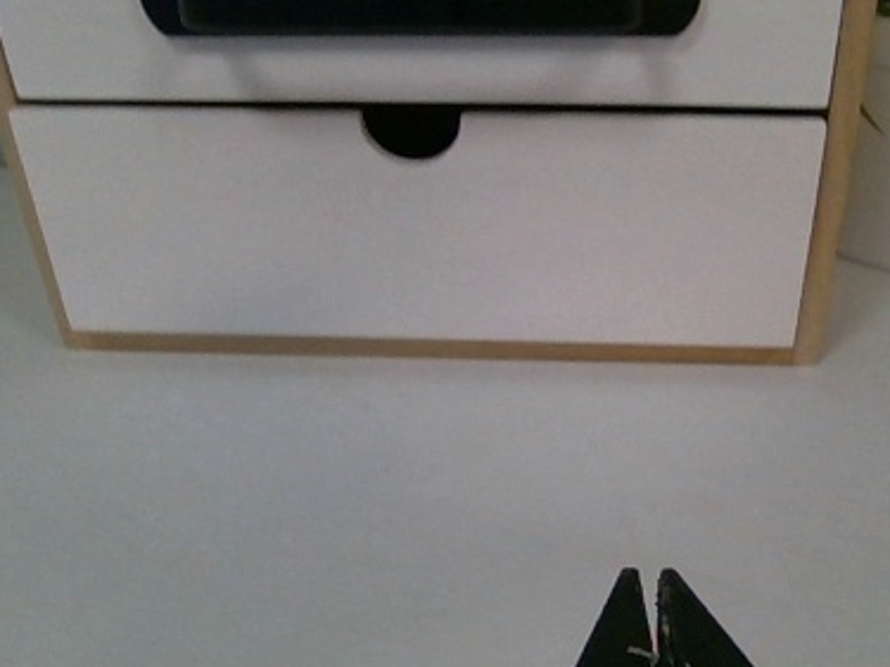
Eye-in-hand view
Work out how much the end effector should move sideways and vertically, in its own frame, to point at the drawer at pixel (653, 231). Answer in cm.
3.5 centimetres right, 7.3 centimetres down
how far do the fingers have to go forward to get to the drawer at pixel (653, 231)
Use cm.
29.2 centimetres
